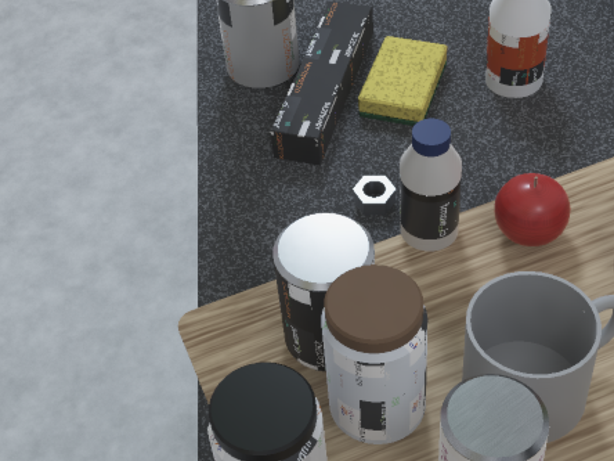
**Question:** What distance separates the box at (322, 83) from the camera?
**Answer:** 102.9 cm.

**Question:** Estimate how far from the lens the mug at (540, 339) is.
**Answer:** 85.2 cm.

**Question:** Looking at this photo, what's the depth of the nut at (378, 202)?
**Answer:** 95.1 cm.

**Question:** In three-dimensional space, how far apart are point (293, 381) and the box at (322, 83)?
**Answer:** 38.6 cm.

**Question:** Note to self: check how much farther point (266, 350) is from the camera than point (256, 398).
**Answer:** 15.4 cm.

**Question:** i need the depth for point (358, 14)
**Answer:** 109.4 cm.

**Question:** Let me know the depth of point (302, 355).
**Answer:** 84.7 cm.

**Question:** I'm trying to tell which is farther from the camera, point (293, 381) or the sponge at (403, 80).
**Answer:** The sponge at (403, 80).

